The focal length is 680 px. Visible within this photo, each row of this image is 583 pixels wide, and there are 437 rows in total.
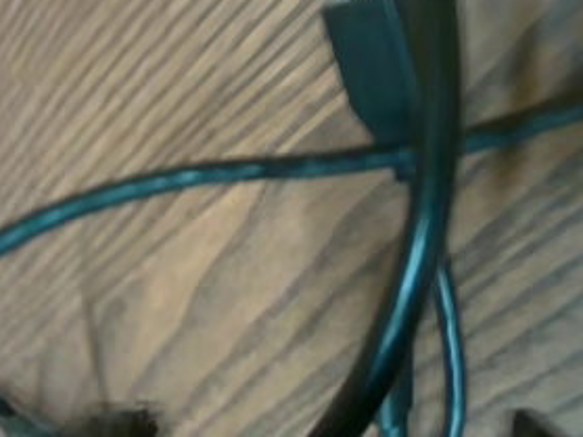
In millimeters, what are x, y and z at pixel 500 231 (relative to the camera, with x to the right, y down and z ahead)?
(41, 2, 133)

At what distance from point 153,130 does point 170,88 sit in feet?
0.042

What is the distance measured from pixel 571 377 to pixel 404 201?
0.049 metres

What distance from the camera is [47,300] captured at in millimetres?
217

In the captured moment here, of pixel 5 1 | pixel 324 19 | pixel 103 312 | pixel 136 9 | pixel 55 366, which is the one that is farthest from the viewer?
pixel 55 366

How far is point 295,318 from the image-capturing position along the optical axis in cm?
16.8

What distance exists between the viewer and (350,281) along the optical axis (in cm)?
15.6

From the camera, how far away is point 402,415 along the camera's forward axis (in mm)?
155

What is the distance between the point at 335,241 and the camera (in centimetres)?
15.4

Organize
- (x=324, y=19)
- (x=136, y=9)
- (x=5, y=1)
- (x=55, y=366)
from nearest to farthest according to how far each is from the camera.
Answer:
(x=324, y=19), (x=136, y=9), (x=5, y=1), (x=55, y=366)

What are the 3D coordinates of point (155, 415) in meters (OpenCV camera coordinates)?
(-0.041, 0.059, 0.210)

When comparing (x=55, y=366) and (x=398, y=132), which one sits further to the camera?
(x=55, y=366)

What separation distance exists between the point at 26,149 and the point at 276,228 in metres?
0.084

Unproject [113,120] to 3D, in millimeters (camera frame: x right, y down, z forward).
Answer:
(-45, -25, 175)

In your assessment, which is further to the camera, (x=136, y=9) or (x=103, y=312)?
(x=103, y=312)

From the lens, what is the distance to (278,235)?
16.1 centimetres

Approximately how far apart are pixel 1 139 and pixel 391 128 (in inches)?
4.95

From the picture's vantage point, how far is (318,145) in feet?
0.483

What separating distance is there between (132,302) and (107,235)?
0.021 metres

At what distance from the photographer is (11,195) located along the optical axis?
208 mm

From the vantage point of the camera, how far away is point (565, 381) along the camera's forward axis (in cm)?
13.7

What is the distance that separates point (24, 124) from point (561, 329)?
151 mm

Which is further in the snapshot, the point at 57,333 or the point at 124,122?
the point at 57,333
